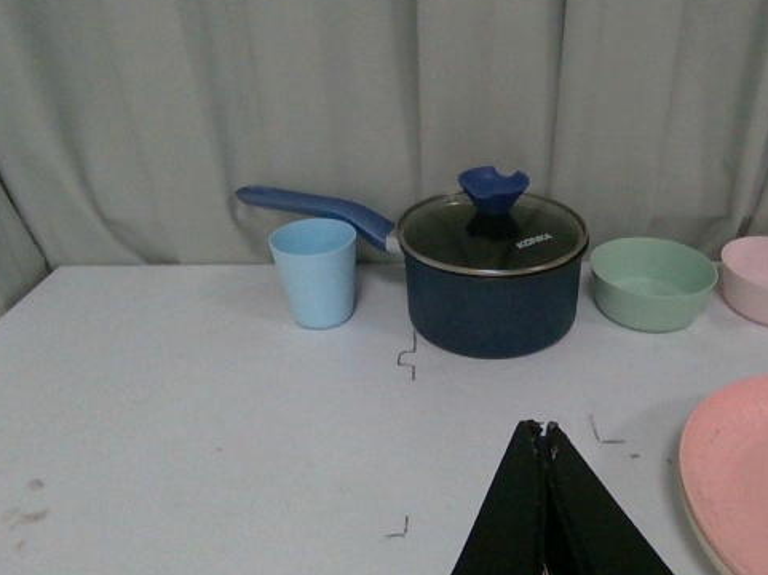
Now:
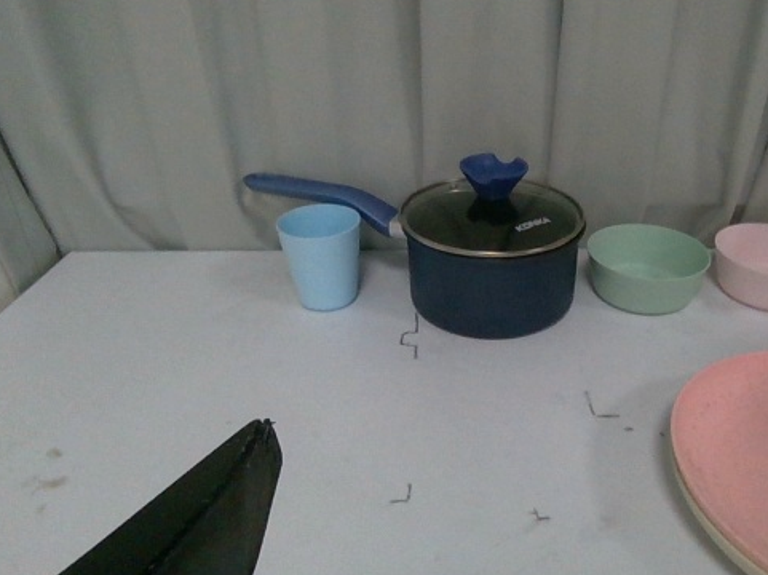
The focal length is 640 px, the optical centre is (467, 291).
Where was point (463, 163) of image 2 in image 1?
[462, 177]
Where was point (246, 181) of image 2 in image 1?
[239, 194]
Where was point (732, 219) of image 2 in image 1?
[738, 232]
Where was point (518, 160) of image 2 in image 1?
[518, 174]
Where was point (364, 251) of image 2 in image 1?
[361, 266]
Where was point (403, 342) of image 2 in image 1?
[400, 362]
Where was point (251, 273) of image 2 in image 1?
[244, 289]
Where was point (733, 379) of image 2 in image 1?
[743, 403]
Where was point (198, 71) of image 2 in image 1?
[189, 82]
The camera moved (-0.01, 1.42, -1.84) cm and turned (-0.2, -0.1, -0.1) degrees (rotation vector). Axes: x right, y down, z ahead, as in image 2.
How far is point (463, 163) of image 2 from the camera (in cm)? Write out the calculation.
Match in image 1: (462, 177)
Lens distortion: small
Without the rotation = (462, 177) rotated by (0.2, 0.1, 0.1) degrees = (463, 175)
Parallax in y = 175 - 163 = 12 px
Pixels from centre = 175 - 291 = -116 px
Depth = (focal length * move down - pixels from centre * move ahead) / parallax = (640 * 1.42 - (-116) * (-1.84)) / 12 = (908.8 - 213.44) / 12 = 695.36 / 12 = 57.9 cm
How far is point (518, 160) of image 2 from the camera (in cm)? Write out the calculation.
Match in image 1: (518, 174)
Lens distortion: small
Without the rotation = (518, 174) rotated by (0.2, 0.1, 0.1) degrees = (519, 172)
Parallax in y = 172 - 160 = 12 px
Pixels from centre = 172 - 291 = -119 px
Depth = (focal length * move down - pixels from centre * move ahead) / parallax = (640 * 1.42 - (-119) * (-1.84)) / 12 = (908.8 - 218.96) / 12 = 689.84 / 12 = 57.5 cm
